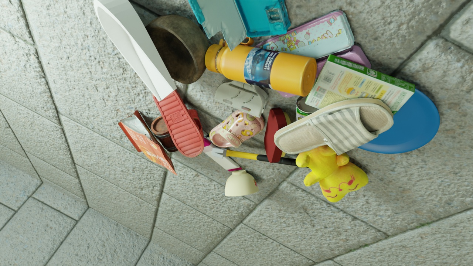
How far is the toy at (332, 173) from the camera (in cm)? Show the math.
Opposite edges: (300, 153), (344, 196)
True span across the line of sight: about 16.4 cm
Span in the image = sqrt((344 - 300)^2 + (196 - 153)^2) = 62 px
Focal length: about 340 px
Depth = focal length * true span / span in the image = 340 * 16.4 / 62 = 89.9 cm
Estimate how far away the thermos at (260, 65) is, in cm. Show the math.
Opposite edges: (204, 57), (315, 78)
True span across the line of sight: about 23.4 cm
Span in the image = sqrt((315 - 204)^2 + (78 - 57)^2) = 113 px
Depth = focal length * true span / span in the image = 340 * 23.4 / 113 = 70.4 cm
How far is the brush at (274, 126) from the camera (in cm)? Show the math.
Opposite edges: (280, 108), (271, 162)
True span across the line of sight: about 14.6 cm
Span in the image = sqrt((280 - 271)^2 + (162 - 108)^2) = 55 px
Depth = focal length * true span / span in the image = 340 * 14.6 / 55 = 90.3 cm
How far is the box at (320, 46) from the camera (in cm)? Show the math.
Opposite edges: (256, 47), (342, 11)
True span across the line of sight: about 19.1 cm
Span in the image = sqrt((342 - 256)^2 + (47 - 11)^2) = 93 px
Depth = focal length * true span / span in the image = 340 * 19.1 / 93 = 69.8 cm
